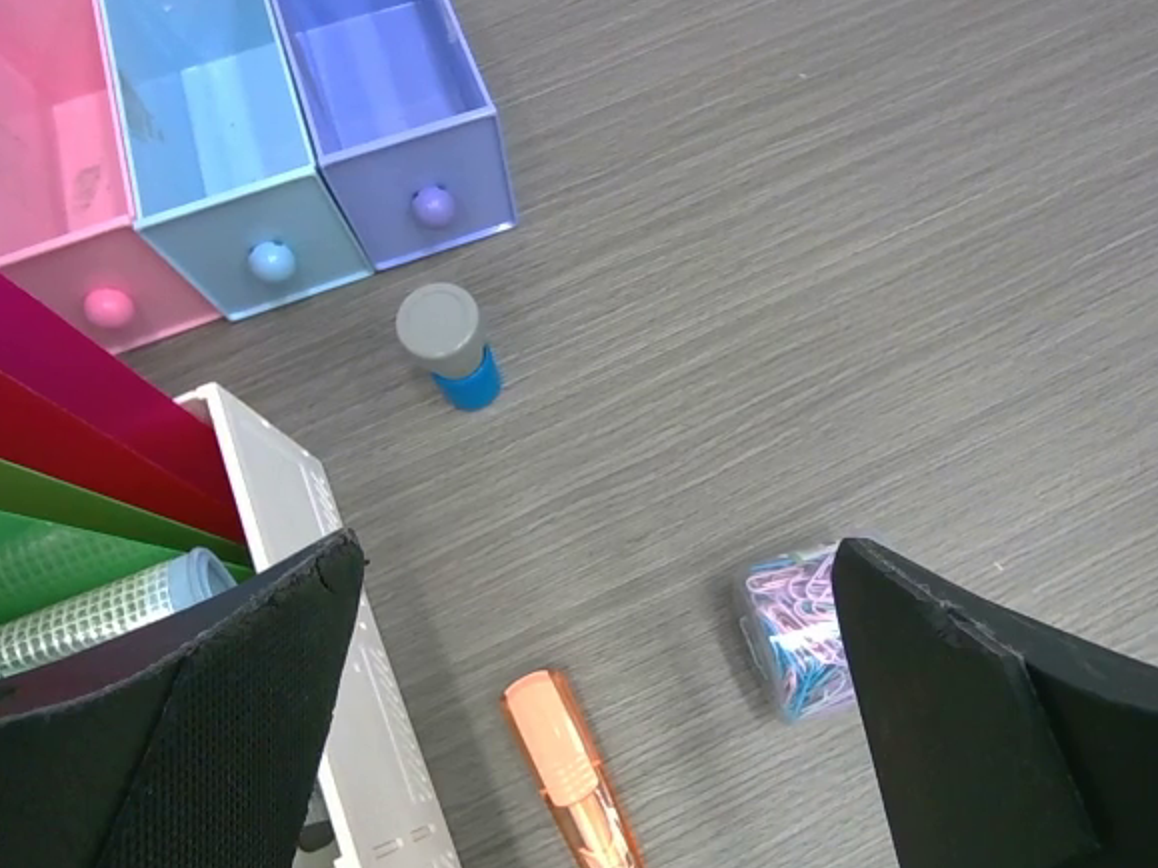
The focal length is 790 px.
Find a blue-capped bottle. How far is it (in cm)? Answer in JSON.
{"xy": [449, 343], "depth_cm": 29.4}
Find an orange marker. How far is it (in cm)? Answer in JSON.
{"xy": [571, 785], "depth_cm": 28.6}
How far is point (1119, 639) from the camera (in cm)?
30.7
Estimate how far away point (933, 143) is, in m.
0.390
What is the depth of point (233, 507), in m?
0.277
